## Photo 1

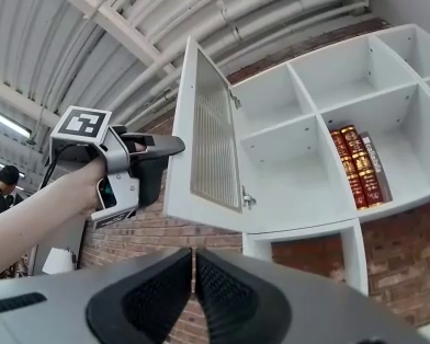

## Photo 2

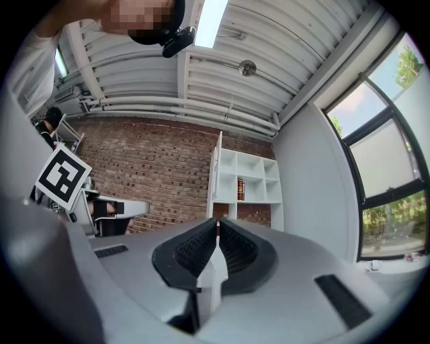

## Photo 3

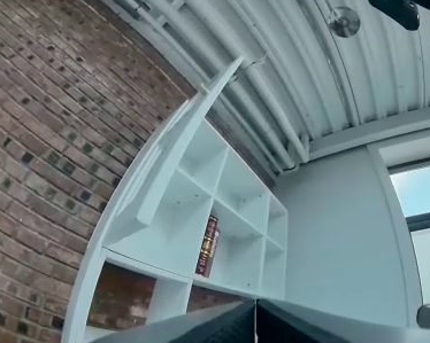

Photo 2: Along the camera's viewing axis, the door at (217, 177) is 32.3 inches out.
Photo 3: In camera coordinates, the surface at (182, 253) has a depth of 23.2 inches.
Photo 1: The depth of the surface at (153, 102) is 61.2 inches.
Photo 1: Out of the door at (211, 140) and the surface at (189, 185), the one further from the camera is the door at (211, 140).
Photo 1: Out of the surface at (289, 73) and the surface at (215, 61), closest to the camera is the surface at (289, 73).
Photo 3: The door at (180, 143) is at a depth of 9.9 inches.
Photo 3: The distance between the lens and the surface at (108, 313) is 19.2 inches.
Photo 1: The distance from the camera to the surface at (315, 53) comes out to 22.3 inches.
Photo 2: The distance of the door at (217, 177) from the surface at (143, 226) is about 45.7 inches.
